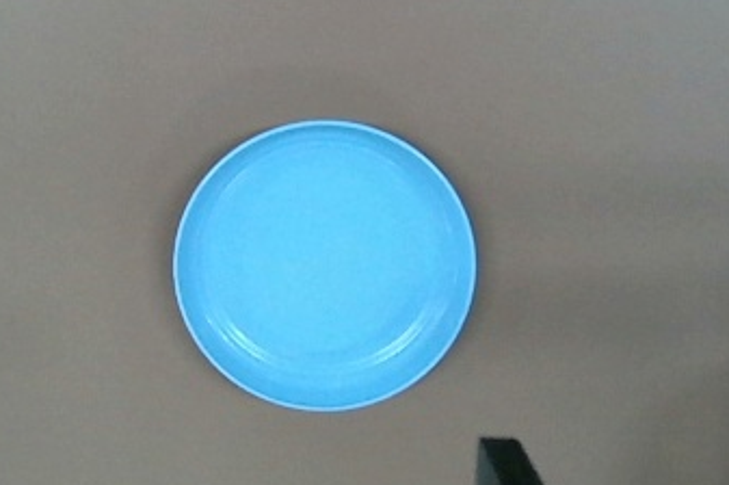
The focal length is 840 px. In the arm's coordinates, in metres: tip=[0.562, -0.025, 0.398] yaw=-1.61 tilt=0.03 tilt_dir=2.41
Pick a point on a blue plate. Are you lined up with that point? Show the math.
Blue plate: at (327, 265)
Going straight down, the gripper lands at: (284, 158)
Error right in the picture: about 0.029 m
Error up in the picture: about -0.074 m
Picture right, in the arm's axes = (cos(yaw), sin(yaw)) = (cos(-1.61), sin(-1.61)) = (-0.039, -0.999)
Picture up, in the arm's axes = (-sin(yaw), cos(yaw)) = (0.999, -0.039)
Move = error right * picture right + error up * picture up = 0.029 * (-0.039, -0.999) + (-0.074) * (0.999, -0.039) = (-0.075, -0.026) m
Goal = tip + move = (0.562, -0.025) + (-0.075, -0.026) = (0.487, -0.051) m
Distance to move = sqrt((-0.075)^2 + (-0.026)^2) = 0.079 m
Lined up (within 0.02 m)? 0.079 >= 0.02, so no
